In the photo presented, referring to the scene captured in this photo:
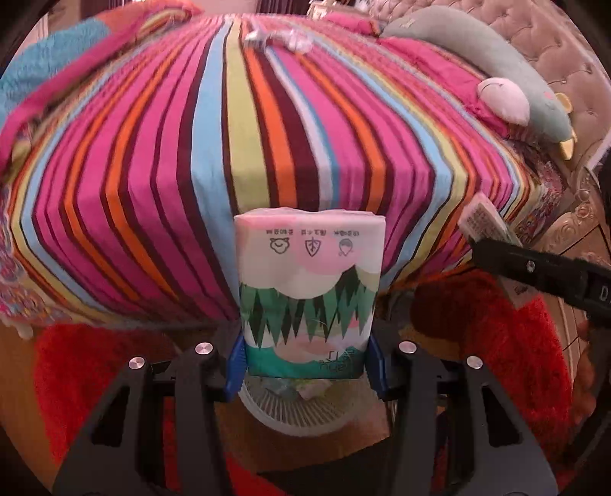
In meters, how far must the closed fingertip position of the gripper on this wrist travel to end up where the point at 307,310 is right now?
0.05

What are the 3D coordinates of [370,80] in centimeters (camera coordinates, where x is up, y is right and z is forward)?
(31.2, 12.2, 34.1)

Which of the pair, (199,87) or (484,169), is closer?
(199,87)

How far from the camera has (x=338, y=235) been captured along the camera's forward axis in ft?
0.24

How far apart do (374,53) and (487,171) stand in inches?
21.58

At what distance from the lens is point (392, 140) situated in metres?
0.24

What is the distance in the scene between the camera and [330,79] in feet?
1.00

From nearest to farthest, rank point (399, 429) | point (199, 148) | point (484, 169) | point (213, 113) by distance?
point (399, 429), point (199, 148), point (213, 113), point (484, 169)

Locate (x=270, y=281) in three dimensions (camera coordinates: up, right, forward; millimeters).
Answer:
(-11, -12, 78)

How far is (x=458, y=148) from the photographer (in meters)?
0.28

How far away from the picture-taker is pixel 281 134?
213mm

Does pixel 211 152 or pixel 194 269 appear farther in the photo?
pixel 194 269

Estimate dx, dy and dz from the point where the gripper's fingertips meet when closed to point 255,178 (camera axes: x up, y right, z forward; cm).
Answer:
(9.7, -4.4, 6.9)

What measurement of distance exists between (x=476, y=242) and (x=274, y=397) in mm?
488

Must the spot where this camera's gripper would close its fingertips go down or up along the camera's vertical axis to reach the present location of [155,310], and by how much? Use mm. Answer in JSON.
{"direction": "down", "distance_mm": 66}

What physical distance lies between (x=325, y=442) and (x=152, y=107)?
77.7 cm

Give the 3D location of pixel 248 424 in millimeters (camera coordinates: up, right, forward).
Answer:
(-447, -143, 460)

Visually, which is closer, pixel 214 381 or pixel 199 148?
pixel 214 381

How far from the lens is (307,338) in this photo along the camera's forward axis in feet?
0.27

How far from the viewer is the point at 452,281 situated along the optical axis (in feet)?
1.29

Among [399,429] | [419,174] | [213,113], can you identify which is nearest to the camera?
[399,429]

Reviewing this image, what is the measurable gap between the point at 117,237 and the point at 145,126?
13.0cm

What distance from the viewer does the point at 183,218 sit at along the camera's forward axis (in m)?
0.20

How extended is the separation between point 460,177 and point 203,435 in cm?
35.3

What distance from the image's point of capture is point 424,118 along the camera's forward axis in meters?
0.30

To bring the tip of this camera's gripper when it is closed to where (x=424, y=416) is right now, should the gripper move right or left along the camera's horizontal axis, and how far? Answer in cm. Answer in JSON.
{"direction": "right", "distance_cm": 3.2}

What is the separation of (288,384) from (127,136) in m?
0.52
